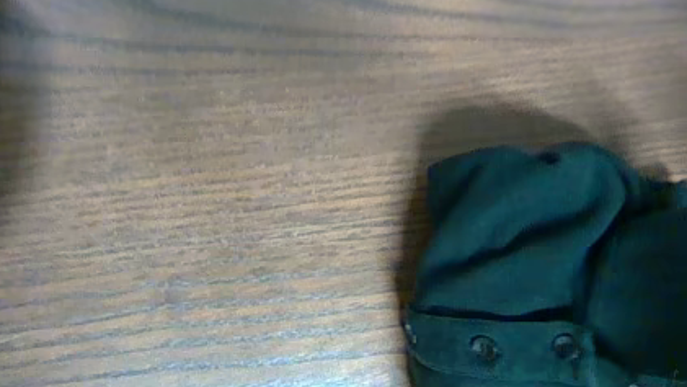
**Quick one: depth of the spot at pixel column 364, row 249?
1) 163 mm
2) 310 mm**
2)

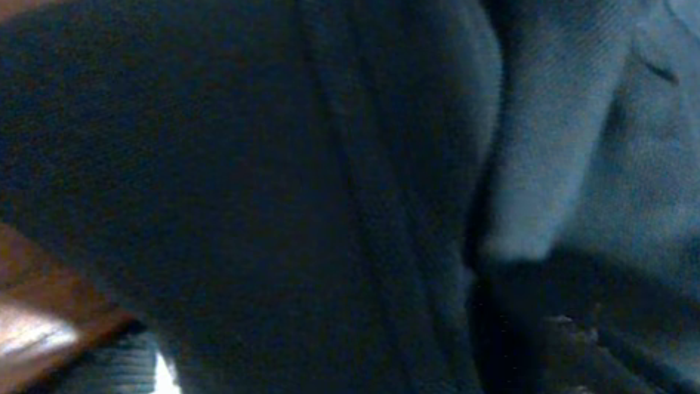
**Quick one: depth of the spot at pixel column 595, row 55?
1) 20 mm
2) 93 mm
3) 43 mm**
2)

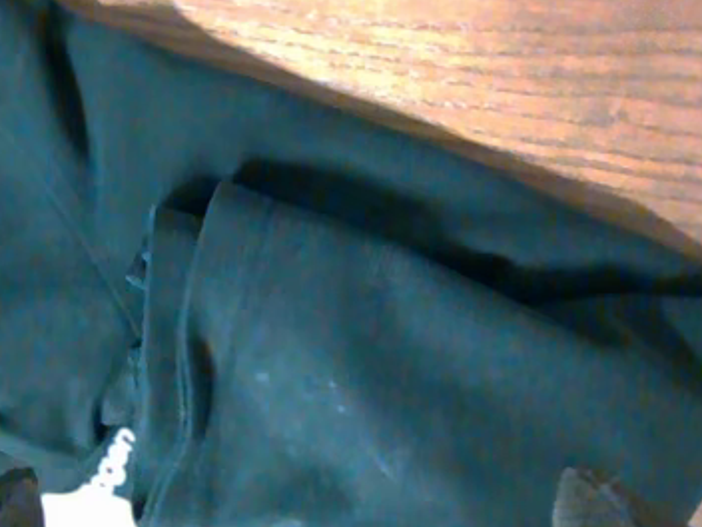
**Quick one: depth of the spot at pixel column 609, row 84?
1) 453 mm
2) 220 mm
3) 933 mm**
2)

